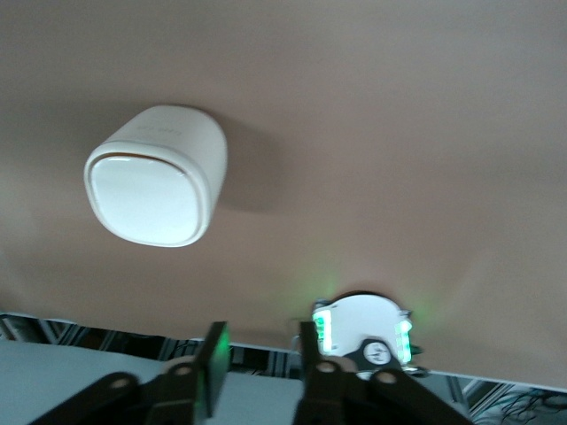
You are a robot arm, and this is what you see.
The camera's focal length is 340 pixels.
Estimate how far from the lens the trash can at (x=159, y=177) is. Spell it out.
Thirty-four centimetres
How far back from the lens is pixel (x=232, y=300)? Spell it out.
Sixty-nine centimetres
what's the real distance pixel (x=323, y=131) to the trash can at (x=159, y=177)
Spell it out.
Twenty-two centimetres
What is the distance between pixel (x=335, y=116) and pixel (x=311, y=111), measured point to point? Spell it out.
Three centimetres
